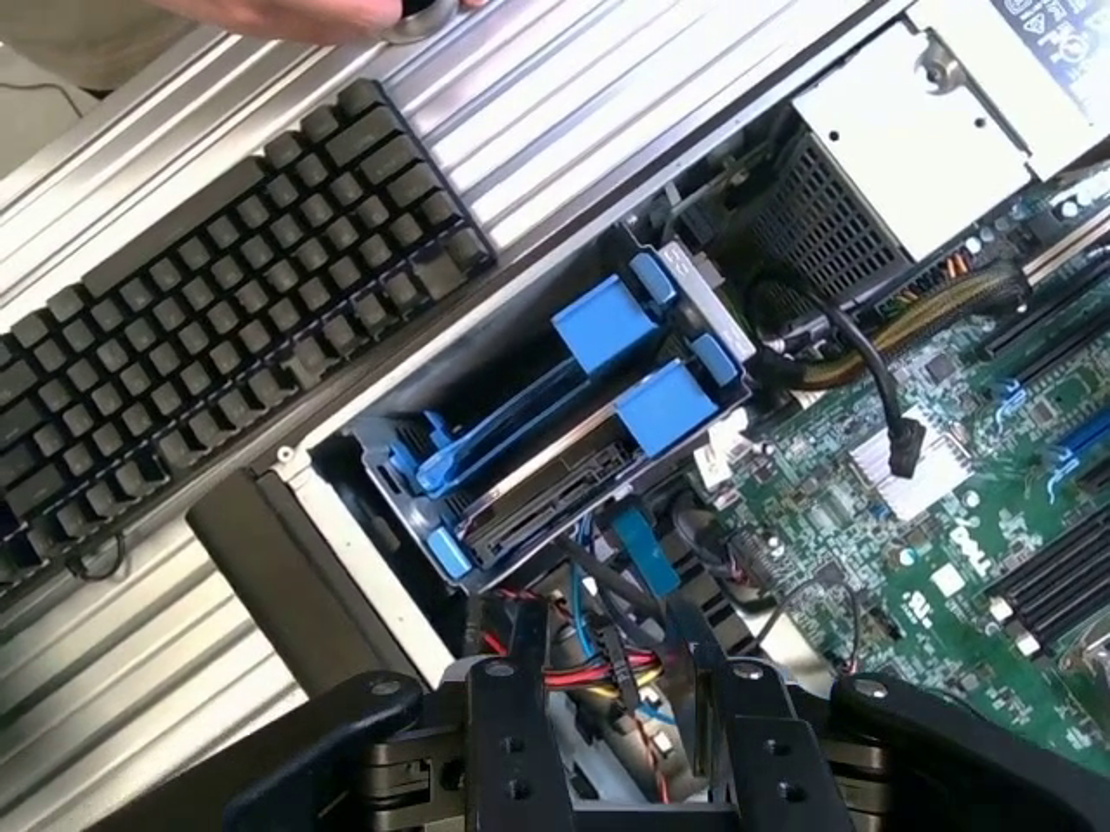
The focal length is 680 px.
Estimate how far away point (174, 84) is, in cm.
40.0
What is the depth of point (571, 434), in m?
0.23
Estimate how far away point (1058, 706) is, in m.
0.34
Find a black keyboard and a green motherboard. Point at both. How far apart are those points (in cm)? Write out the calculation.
Black keyboard: pixel (325, 241), depth ≈ 35.7 cm
Green motherboard: pixel (800, 494), depth ≈ 34.8 cm
Gap in the image plane ≈ 27.9 cm
Depth gap = 35.7 - 34.8 = 0.9 cm
Straight-line distance = √(gap in the image plane² + depth gap²) = √(27.9² + 0.9²) = 27.9 cm
